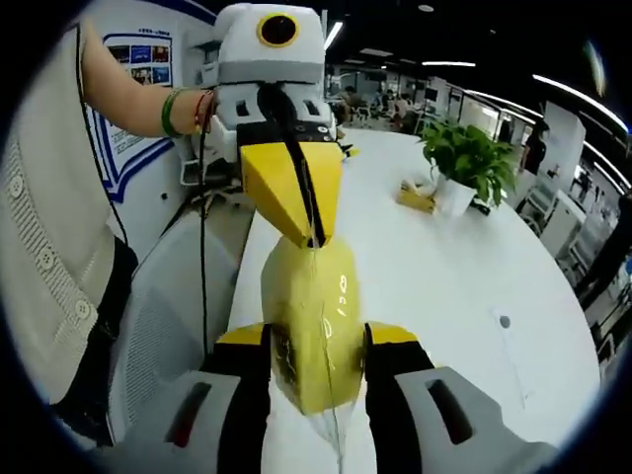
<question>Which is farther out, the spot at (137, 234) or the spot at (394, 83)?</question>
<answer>the spot at (394, 83)</answer>
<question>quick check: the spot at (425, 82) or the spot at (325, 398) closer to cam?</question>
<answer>the spot at (325, 398)</answer>
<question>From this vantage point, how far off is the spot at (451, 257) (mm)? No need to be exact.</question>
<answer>474 mm</answer>
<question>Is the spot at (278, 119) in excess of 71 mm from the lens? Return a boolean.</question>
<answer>true</answer>
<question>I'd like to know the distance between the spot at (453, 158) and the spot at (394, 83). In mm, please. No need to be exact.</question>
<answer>5580 mm</answer>
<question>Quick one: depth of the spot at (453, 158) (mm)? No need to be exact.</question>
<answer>506 mm</answer>
